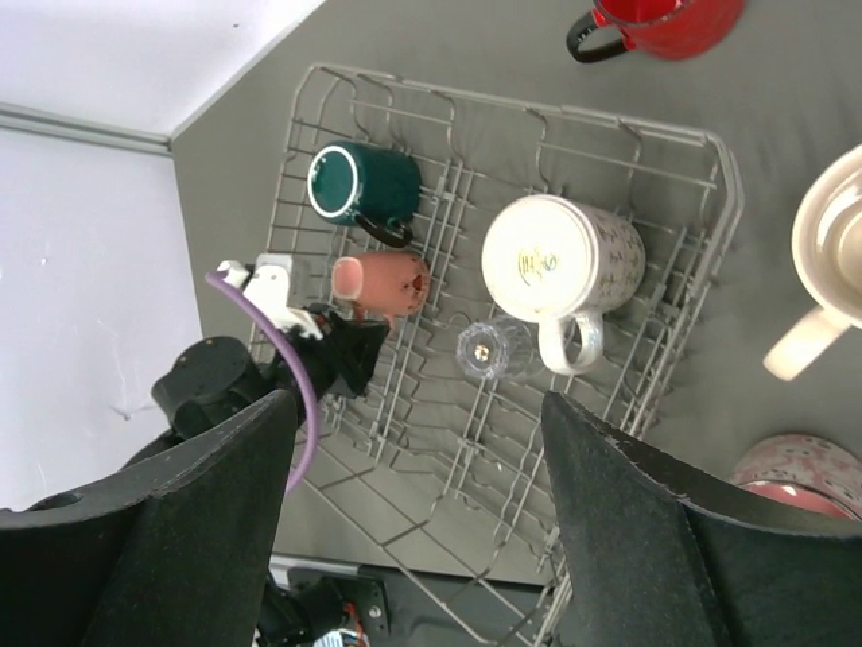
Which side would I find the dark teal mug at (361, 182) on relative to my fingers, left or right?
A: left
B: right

A

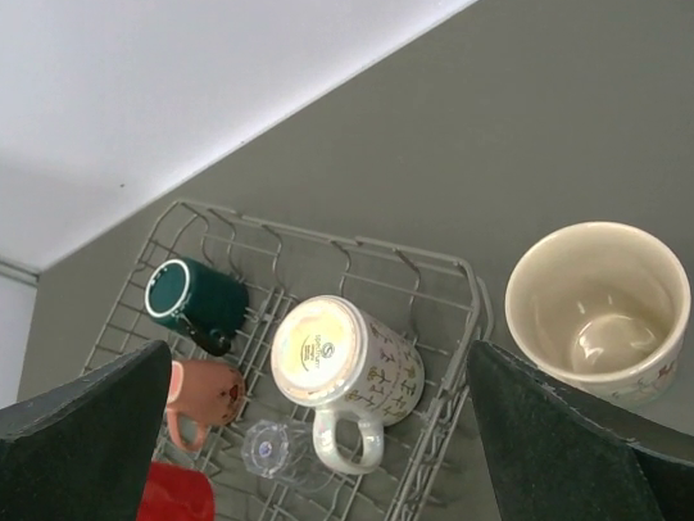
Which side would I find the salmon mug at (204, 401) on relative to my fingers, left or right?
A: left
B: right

A

